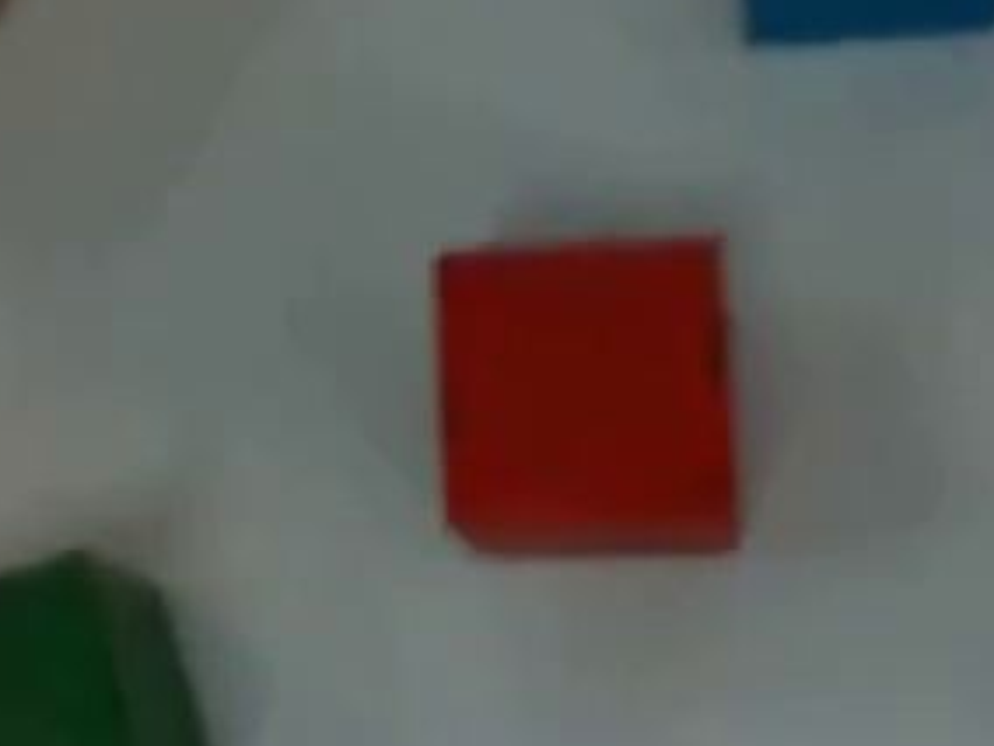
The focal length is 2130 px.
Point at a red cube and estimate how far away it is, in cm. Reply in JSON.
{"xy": [586, 351], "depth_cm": 35.8}
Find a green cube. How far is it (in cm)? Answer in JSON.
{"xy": [19, 726], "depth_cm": 35.6}
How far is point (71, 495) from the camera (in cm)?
41.3
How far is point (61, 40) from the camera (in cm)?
43.1
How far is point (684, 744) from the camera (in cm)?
39.3
